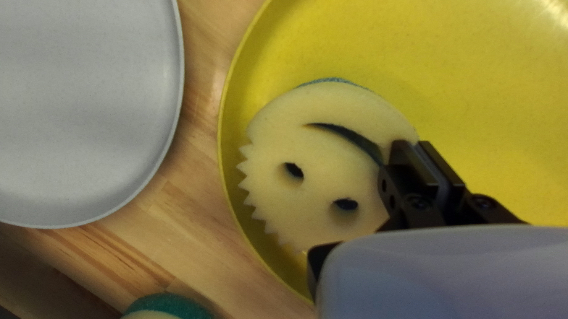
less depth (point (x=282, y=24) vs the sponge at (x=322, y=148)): The sponge at (x=322, y=148).
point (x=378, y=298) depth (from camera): 6.5 cm.
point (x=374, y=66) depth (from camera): 18.5 cm.
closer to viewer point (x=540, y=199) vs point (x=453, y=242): Point (x=453, y=242).
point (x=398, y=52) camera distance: 18.1 cm.
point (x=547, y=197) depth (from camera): 19.6 cm.
